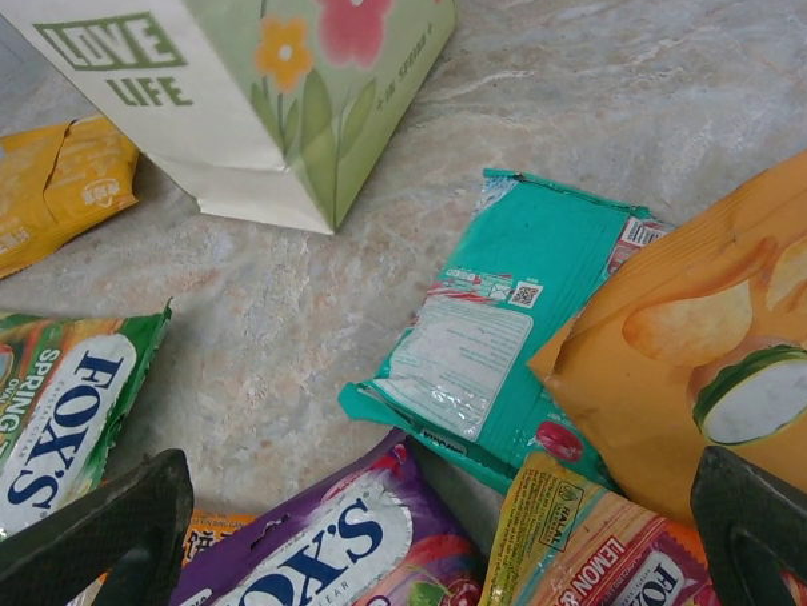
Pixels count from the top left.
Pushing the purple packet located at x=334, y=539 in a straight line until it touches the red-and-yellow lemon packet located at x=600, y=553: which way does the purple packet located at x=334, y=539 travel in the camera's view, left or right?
Right.
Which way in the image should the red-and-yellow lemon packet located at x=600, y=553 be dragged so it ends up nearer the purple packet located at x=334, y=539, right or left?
Left.
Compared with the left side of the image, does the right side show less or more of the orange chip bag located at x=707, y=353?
More.
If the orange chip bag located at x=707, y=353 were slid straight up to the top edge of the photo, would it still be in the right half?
Yes.
